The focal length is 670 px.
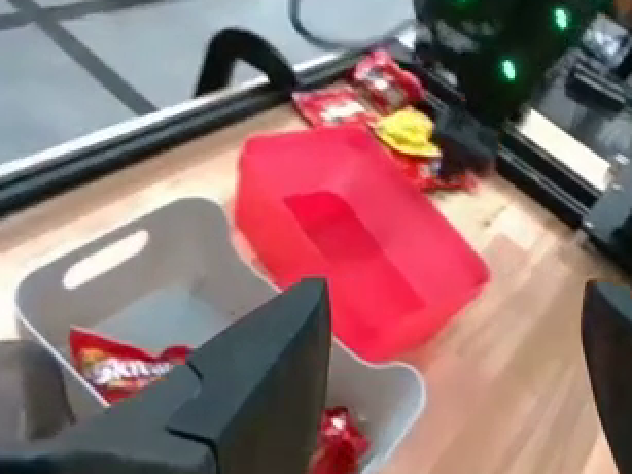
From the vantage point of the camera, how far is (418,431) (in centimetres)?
45.9

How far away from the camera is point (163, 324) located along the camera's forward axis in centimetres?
45.2

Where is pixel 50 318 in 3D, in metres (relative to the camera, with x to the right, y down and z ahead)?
(-0.142, 0.043, 0.386)

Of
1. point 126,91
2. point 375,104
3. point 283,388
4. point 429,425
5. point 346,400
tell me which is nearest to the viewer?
point 283,388

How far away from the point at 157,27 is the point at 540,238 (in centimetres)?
193.5

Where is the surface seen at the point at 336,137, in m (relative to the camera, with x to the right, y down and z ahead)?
(0.019, -0.085, 0.563)

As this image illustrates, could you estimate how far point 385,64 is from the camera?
0.735 m

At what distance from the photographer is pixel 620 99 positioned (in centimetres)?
253.8

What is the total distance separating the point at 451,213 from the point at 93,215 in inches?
12.66

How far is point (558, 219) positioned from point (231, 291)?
0.398 metres

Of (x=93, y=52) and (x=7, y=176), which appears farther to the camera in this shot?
(x=93, y=52)

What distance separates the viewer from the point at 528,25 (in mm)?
480

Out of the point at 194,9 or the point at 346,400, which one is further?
the point at 194,9

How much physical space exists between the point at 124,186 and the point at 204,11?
6.914ft

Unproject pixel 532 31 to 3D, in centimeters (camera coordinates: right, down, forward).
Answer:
(16.4, -15.6, 48.3)

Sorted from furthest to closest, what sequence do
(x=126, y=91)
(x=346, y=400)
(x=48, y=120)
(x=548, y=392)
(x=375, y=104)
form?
(x=126, y=91)
(x=48, y=120)
(x=375, y=104)
(x=548, y=392)
(x=346, y=400)

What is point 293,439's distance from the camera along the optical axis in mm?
88

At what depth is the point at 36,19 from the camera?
6.943 feet

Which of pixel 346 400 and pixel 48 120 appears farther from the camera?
pixel 48 120

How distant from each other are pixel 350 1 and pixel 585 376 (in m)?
2.679

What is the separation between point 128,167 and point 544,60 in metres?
0.337

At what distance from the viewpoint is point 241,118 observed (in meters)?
0.630

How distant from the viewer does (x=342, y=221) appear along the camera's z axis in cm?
57.9
